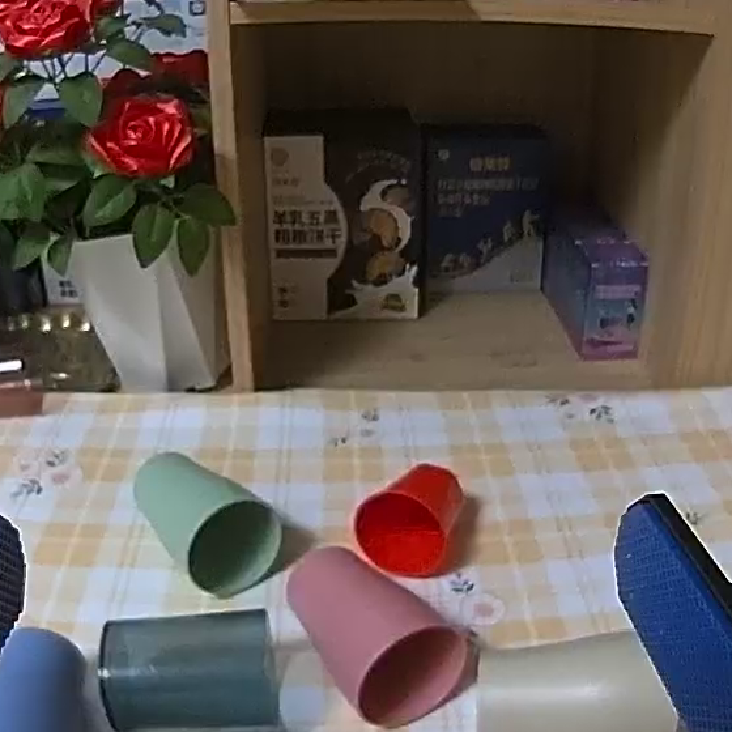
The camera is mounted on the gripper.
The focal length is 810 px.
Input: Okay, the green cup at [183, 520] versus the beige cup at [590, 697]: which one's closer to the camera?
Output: The beige cup
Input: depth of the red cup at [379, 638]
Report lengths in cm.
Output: 39.0 centimeters
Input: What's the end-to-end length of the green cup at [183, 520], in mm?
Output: 117 millimeters
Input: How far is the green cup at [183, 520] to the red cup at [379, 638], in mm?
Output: 163 millimeters
